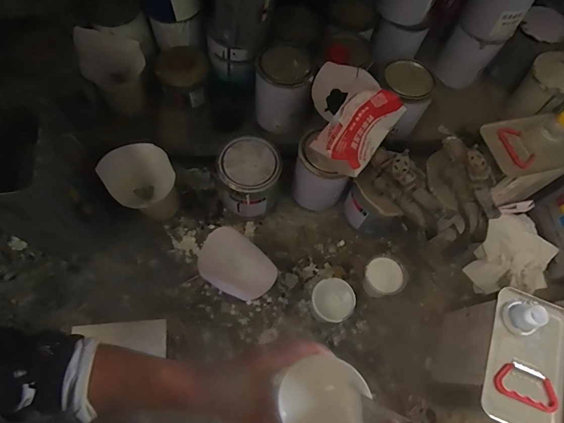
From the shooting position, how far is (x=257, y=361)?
0.393m

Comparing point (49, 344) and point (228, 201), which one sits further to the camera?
point (228, 201)

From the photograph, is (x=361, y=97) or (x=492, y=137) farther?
(x=492, y=137)

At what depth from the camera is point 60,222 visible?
1.686 ft

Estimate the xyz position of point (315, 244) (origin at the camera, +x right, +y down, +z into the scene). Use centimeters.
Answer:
(6.4, 6.3, 68.9)

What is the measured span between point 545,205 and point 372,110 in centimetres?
41.7

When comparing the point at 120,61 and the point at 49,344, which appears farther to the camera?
the point at 120,61

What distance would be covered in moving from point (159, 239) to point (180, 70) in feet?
1.047

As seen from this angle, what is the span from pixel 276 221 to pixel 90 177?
0.328 metres

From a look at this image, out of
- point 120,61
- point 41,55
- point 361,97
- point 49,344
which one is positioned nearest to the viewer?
point 49,344

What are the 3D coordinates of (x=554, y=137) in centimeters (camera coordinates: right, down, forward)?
(47.8, -12.9, 63.2)

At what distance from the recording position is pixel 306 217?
28.15 inches

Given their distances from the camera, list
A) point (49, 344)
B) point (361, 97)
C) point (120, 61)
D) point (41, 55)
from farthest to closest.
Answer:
point (120, 61)
point (41, 55)
point (361, 97)
point (49, 344)

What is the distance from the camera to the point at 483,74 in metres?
0.806

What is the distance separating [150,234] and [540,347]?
0.639m

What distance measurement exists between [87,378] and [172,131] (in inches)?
18.32

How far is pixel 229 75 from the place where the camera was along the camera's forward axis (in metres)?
0.698

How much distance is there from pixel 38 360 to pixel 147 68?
1.617 feet

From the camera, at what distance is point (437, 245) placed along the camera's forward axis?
717 mm

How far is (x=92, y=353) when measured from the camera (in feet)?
1.299

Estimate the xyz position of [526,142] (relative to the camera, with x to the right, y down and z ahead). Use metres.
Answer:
(0.426, -0.120, 0.627)

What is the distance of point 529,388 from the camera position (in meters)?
0.471

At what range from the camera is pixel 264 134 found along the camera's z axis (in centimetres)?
71.2
